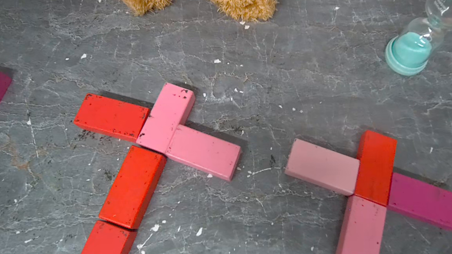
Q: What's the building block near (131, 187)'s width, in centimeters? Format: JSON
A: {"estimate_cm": 3.3}
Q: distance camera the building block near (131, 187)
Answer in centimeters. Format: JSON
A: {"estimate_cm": 21.8}
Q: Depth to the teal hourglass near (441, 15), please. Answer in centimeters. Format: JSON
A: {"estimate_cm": 21.7}
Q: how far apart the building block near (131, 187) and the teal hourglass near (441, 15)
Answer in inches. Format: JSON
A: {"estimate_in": 11.3}
